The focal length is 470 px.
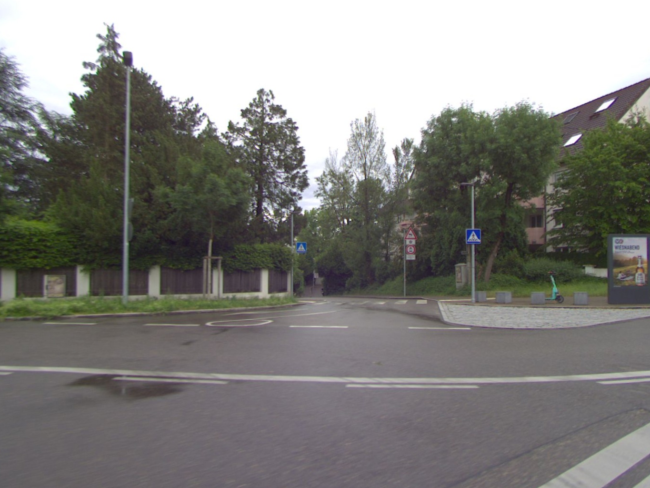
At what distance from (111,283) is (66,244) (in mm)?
2543

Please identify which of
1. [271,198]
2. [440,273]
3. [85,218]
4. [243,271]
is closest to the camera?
[85,218]

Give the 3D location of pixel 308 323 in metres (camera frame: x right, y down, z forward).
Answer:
(-0.44, 2.01, 12.35)

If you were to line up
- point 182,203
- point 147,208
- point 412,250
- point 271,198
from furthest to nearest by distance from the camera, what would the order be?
point 412,250
point 271,198
point 147,208
point 182,203

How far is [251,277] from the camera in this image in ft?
80.7

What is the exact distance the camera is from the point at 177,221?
21.3 meters

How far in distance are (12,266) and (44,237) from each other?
1.68 meters

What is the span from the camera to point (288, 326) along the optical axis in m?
11.8

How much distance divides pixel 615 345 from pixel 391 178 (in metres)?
39.3

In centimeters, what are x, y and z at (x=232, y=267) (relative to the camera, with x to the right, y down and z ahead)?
(-468, 111, 2356)

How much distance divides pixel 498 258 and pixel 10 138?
31.2m

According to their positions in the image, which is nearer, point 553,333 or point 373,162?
point 553,333

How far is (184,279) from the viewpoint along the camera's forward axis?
22.7m

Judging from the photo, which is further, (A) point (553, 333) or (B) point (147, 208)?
(B) point (147, 208)

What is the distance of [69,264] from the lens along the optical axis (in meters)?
20.2

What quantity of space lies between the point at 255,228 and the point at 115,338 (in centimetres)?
1510

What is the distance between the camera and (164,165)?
2209cm

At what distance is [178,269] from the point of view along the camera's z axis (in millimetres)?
22611

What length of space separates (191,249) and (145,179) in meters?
3.80

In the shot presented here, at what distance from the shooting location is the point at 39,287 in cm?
1996

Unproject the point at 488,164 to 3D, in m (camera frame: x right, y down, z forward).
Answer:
(8.27, -3.89, 24.27)

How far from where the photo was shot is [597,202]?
28.6 meters

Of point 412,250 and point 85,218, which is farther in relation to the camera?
point 412,250
